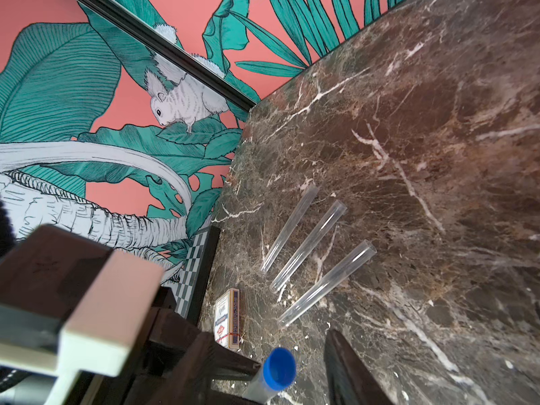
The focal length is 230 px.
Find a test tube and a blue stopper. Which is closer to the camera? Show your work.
Test tube: at (365, 250), depth: about 21.6 cm
Blue stopper: at (279, 366), depth: about 9.5 cm
Comparison: 9.5 < 21.6
Closer: blue stopper
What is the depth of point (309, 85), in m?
0.43
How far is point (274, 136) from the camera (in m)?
0.49
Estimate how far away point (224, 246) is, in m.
0.52
